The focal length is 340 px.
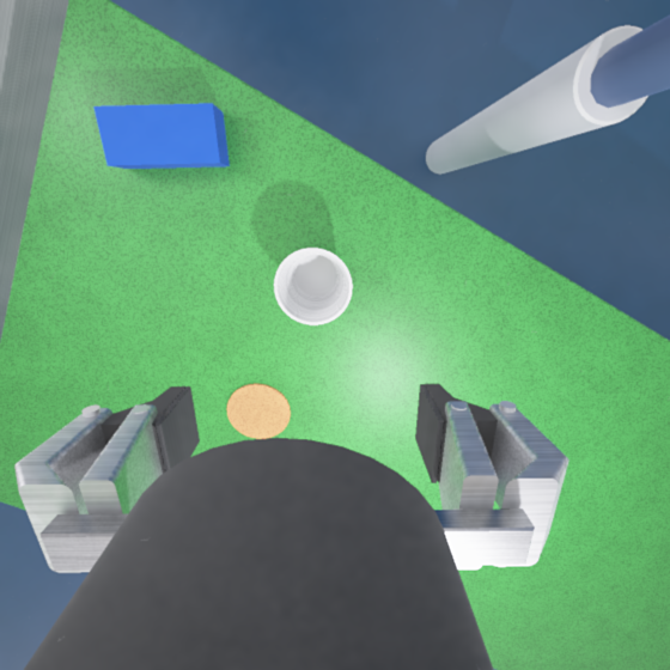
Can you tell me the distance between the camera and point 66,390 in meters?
0.526

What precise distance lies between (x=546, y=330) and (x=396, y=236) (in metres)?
0.262

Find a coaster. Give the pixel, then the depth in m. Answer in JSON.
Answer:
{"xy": [259, 410], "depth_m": 0.536}

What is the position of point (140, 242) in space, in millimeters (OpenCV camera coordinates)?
(-255, -122, 448)

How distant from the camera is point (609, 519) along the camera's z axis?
627 mm

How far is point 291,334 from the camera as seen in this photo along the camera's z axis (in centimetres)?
49.5

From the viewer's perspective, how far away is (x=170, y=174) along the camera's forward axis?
0.419 m

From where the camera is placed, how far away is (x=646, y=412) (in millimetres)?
545

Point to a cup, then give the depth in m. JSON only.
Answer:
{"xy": [312, 286], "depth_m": 0.466}

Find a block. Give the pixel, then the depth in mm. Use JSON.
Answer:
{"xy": [163, 135], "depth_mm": 372}

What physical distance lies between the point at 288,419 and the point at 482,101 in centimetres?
97.7

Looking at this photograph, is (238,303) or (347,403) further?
(347,403)

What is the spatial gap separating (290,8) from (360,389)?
96.5cm

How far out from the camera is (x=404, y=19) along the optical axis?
0.859 meters

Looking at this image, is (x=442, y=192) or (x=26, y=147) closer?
(x=26, y=147)

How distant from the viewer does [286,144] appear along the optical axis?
0.408 meters

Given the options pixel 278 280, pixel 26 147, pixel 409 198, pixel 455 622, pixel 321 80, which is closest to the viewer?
pixel 455 622

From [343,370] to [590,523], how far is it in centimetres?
55.7

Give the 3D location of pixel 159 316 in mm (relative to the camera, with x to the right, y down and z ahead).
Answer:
(-249, -26, 484)

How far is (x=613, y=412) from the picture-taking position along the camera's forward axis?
1.786 feet
